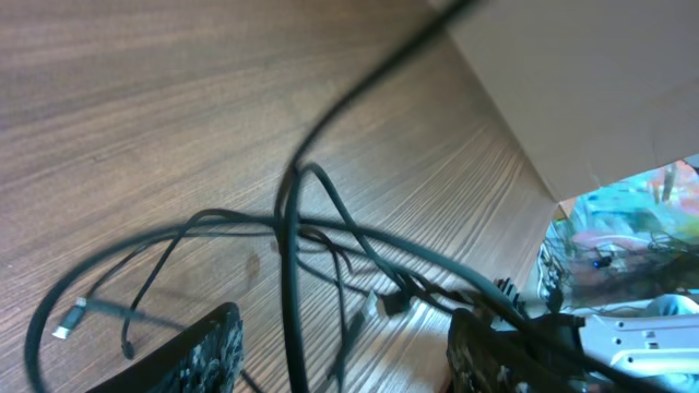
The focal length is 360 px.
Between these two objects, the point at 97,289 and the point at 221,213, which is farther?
the point at 221,213

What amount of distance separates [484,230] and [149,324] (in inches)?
21.73

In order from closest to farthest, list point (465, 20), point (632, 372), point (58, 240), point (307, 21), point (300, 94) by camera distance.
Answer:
point (58, 240) < point (632, 372) < point (300, 94) < point (307, 21) < point (465, 20)

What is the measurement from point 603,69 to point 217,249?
0.822m

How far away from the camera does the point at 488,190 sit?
2.341ft

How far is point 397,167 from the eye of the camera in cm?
56.9

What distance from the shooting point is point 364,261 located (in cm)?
46.6

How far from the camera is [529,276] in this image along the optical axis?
2.270 ft

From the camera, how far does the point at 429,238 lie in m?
0.557

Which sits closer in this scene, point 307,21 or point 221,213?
point 221,213

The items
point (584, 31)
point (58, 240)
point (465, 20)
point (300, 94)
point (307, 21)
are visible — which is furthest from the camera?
point (465, 20)

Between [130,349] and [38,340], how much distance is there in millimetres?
61

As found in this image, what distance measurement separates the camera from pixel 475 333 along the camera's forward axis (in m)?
0.078

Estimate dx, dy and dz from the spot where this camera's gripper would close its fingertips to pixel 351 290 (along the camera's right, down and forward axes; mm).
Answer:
(2, 82, 342)

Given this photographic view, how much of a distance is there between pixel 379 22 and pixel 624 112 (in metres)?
0.546

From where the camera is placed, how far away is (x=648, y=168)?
2.477ft

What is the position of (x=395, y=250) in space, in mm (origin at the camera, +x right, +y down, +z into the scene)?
(65, 76, 506)

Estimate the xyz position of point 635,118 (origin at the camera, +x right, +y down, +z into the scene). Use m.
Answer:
(0.594, -0.165, 0.730)

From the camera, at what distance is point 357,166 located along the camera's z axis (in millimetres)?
518

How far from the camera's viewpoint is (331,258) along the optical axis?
0.438 meters

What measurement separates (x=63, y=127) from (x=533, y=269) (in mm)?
771

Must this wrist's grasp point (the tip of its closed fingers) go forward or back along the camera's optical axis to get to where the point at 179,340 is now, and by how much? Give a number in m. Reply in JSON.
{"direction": "back", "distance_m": 0.025}

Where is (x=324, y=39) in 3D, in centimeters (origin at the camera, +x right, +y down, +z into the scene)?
(-4.1, -25.6, 57.4)

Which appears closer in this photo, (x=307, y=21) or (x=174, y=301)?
(x=174, y=301)

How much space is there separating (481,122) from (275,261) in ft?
1.980

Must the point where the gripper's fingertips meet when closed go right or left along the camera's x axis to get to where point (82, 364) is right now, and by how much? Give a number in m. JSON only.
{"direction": "left", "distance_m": 0.205}

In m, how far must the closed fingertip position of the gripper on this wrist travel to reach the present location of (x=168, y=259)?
0.290
